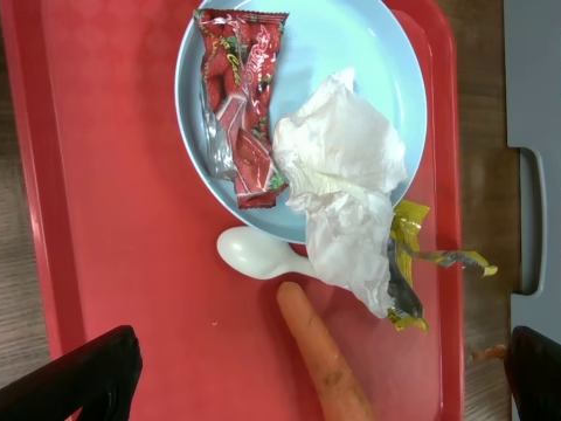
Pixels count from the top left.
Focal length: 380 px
Prompt: If the light blue round plate near 343,33 marks the destination, how far should the white spoon near 257,255 travel left/right, up/down and forward/back as the camera sees it? Report lengths in inches.
Response: right: 2.3, up: 6.3, forward: 1.0

Prompt: Would reaching the white tissue near 338,142 require the gripper fingertips to move farther than 10 inches in a straight line?
Response: No

